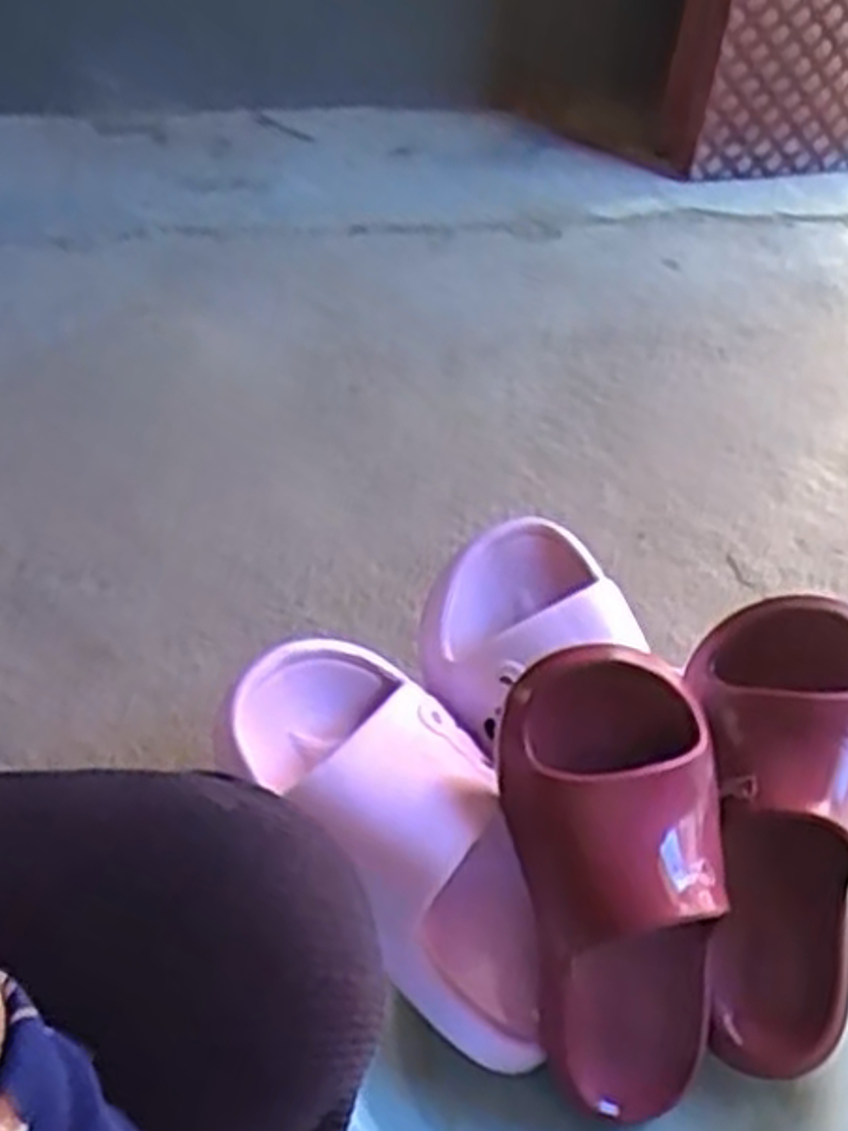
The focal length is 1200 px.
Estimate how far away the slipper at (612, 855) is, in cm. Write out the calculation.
Opposite edges: (588, 645), (656, 1117)
Real size across the line of sight ≈ 22.8 cm
Size in the image = √((656 − 588)² + (1117 − 645)²) = 477 px
Distance from the camera = focal length × real size / size in the image = 1200 × 22.8 / 477 = 57.4 cm
